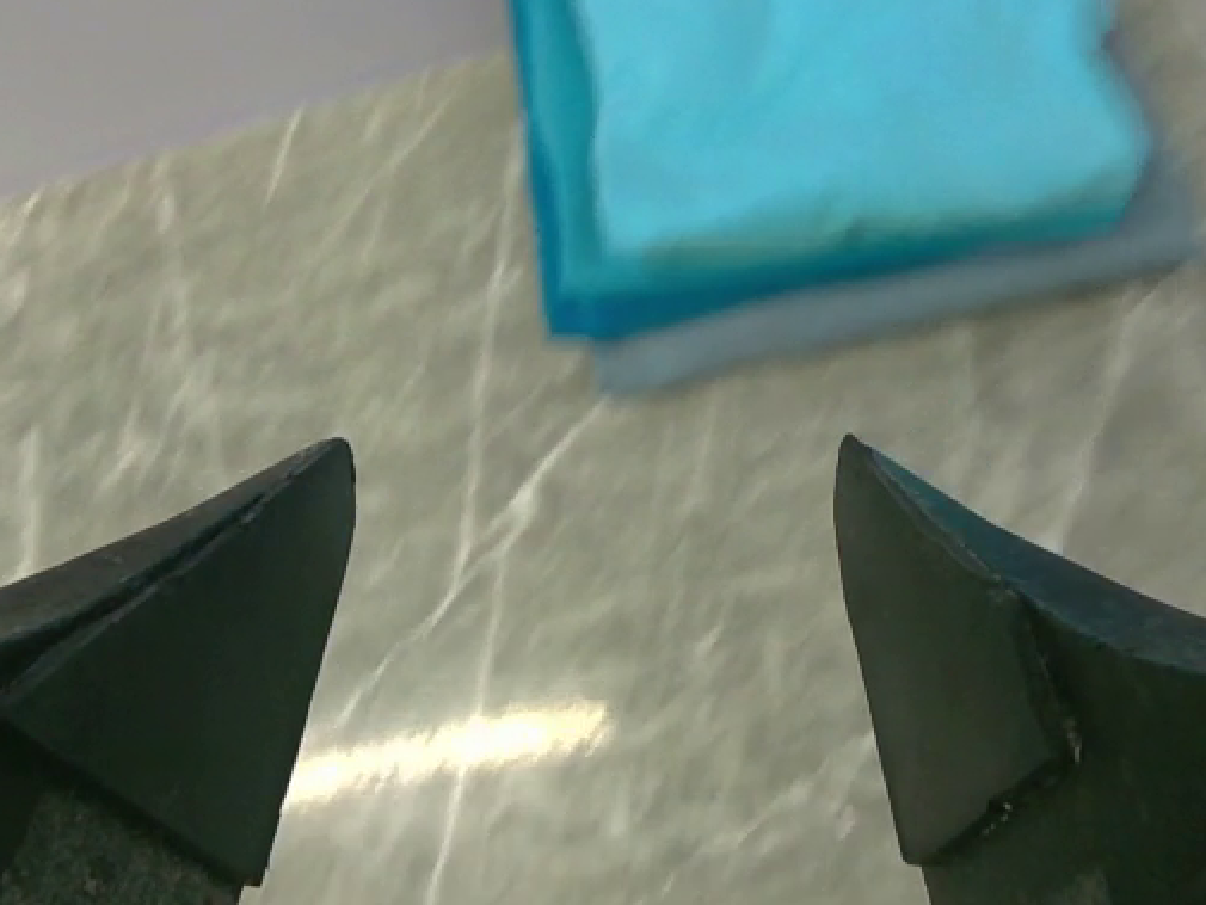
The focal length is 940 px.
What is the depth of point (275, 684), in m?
0.12
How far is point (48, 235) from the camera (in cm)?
56.3
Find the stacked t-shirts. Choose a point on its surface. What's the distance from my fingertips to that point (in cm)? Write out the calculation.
Where the fingertips would meet: pixel (589, 467), depth: about 14.9 cm
Stacked t-shirts: pixel (832, 46), depth: about 38.1 cm
Ahead = object depth - fingertip depth = 38.1 - 14.9 = 23.2 cm
Right of the fingertips: about 9.0 cm
Down from the fingertips: about -14.2 cm
Total distance = sqrt(ahead^2 + right^2 + down^2) = sqrt(23.2^2 + 9.0^2 + (-14.2)^2) = 28.7 cm
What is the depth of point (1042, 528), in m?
0.38
